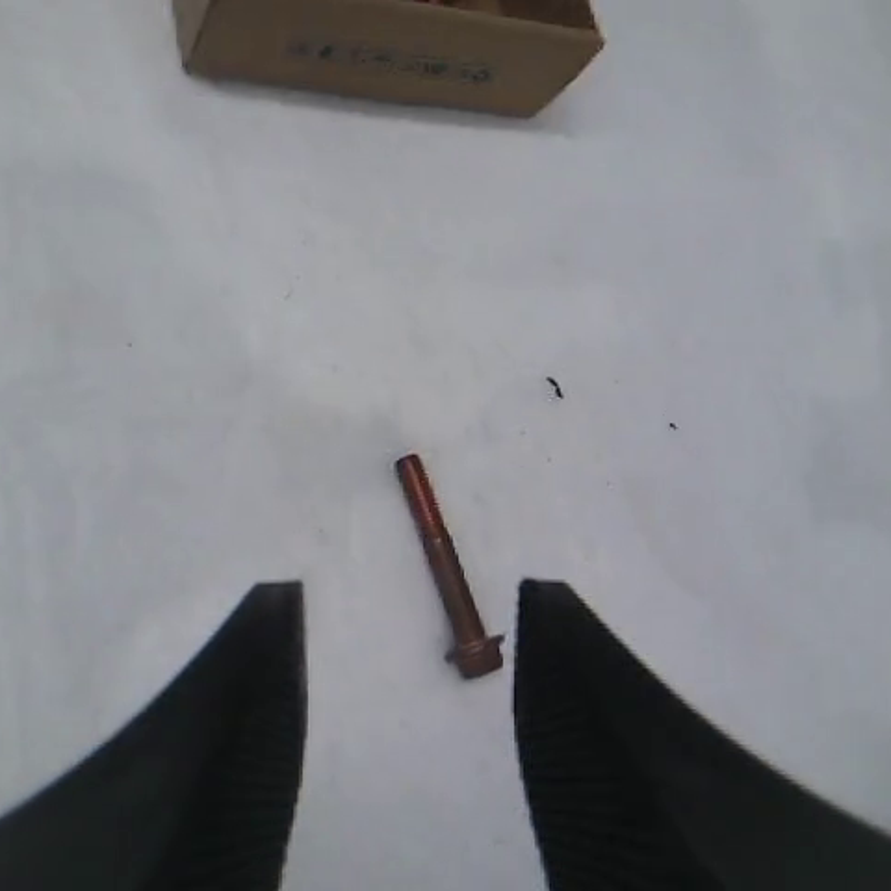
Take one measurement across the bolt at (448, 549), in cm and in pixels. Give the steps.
Real span ≈ 6.5 cm
Edge pixels: (428, 474), (482, 674)
Span in pixels = √((482 - 428)² + (674 - 474)²) = 207 px
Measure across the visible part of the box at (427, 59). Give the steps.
Real span ≈ 14.5 cm
Edge pixels: (182, 59), (591, 59)
Span in pixels = 591 - 182 = 409 px
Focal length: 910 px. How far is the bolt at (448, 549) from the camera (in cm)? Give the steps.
Distance = focal length · real span / span in pixels = 910 · 6.5 / 207 = 28.6 cm
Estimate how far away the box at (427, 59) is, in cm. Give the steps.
Distance = focal length · real span / span in pixels = 910 · 14.5 / 409 = 32.3 cm
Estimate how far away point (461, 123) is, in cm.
34.9
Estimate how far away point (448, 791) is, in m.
0.277
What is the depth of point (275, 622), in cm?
10.2
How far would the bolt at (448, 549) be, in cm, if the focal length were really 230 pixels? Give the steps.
Distance = focal length · real span / span in pixels = 230 · 6.5 / 207 = 7.2 cm
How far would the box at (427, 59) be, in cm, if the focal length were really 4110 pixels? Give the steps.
Distance = focal length · real span / span in pixels = 4110 · 14.5 / 409 = 145.7 cm
